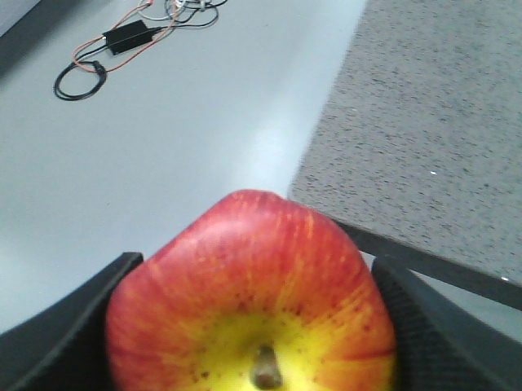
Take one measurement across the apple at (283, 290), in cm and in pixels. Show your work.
True size ≈ 6.2 cm
Opposite edges: (114, 290), (378, 290)
Size in the image = 378 − 114 = 264 px
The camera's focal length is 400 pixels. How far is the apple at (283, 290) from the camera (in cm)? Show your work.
Distance = focal length × true size / size in the image = 400 × 6.2 / 264 = 9.4 cm
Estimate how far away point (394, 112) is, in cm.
37.4
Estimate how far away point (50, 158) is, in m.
1.364
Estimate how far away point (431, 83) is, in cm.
39.4
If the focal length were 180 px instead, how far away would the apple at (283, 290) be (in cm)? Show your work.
Distance = focal length × true size / size in the image = 180 × 6.2 / 264 = 4.2 cm
